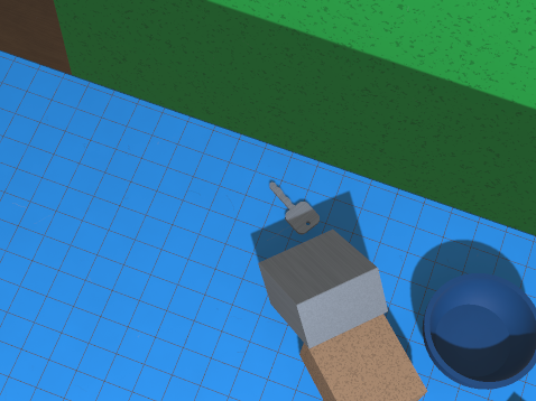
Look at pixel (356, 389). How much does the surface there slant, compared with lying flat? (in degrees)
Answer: 0
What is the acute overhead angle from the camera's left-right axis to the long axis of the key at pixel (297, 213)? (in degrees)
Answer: 50
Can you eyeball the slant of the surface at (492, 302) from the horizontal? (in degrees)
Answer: 57
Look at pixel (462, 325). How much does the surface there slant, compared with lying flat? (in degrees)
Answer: 0
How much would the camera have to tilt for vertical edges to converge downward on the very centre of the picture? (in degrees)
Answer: 24
